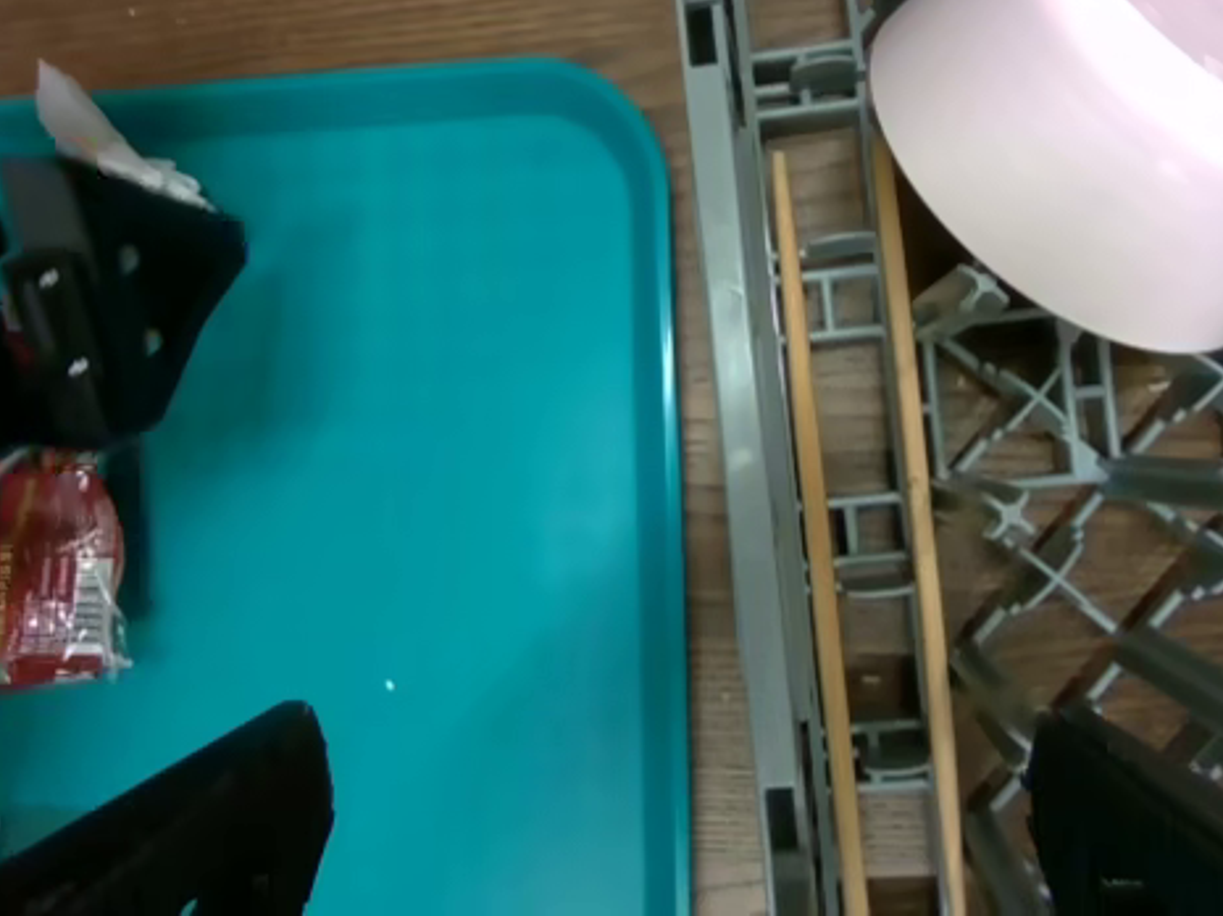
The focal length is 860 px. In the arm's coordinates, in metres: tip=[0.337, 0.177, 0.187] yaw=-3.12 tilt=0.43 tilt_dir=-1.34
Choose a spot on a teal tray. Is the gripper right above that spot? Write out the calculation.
Teal tray: at (414, 451)
Going straight down, the gripper lands at: (733, 537)
Error right in the image ≈ -0.112 m
Error up in the image ≈ 0.027 m
Image right, in the arm's axes = (cos(yaw), sin(yaw)) = (cos(-3.12), sin(-3.12)) = (-1.000, -0.022)
Image up, in the arm's axes = (-sin(yaw), cos(yaw)) = (0.022, -1.000)
Move = error right · image right + error up · image up = -0.112 · (-1.000, -0.022) + 0.027 · (0.022, -1.000) = (0.113, -0.025) m
New position = tip + move = (0.337, 0.177) + (0.113, -0.025) = (0.450, 0.152) m
Distance to move = √(0.113² + (-0.025)²) = 0.116 m
Lined up (within 0.02 m)? 0.116 ≥ 0.02, so no
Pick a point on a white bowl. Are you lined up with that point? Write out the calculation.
White bowl: at (1145, 114)
Going straight down, the gripper lands at: (733, 537)
Error right in the image ≈ 0.079 m
Error up in the image ≈ 0.095 m
Image right, in the arm's axes = (cos(yaw), sin(yaw)) = (cos(-3.12), sin(-3.12)) = (-1.000, -0.022)
Image up, in the arm's axes = (-sin(yaw), cos(yaw)) = (0.022, -1.000)
Move = error right · image right + error up · image up = 0.079 · (-1.000, -0.022) + 0.095 · (0.022, -1.000) = (-0.077, -0.097) m
New position = tip + move = (0.337, 0.177) + (-0.077, -0.097) = (0.260, 0.080) m
Distance to move = √((-0.077)² + (-0.097)²) = 0.124 m
Lined up (within 0.02 m)? 0.124 ≥ 0.02, so no
